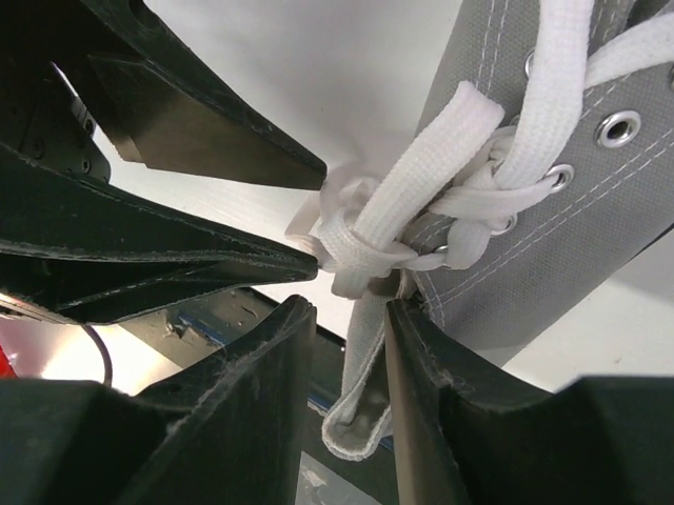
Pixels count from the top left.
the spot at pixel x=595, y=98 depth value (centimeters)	9
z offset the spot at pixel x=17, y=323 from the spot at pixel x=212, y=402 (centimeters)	61
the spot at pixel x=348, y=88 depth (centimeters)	18
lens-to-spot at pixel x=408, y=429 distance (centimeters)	9
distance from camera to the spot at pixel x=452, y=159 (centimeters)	9
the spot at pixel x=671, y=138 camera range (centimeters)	9
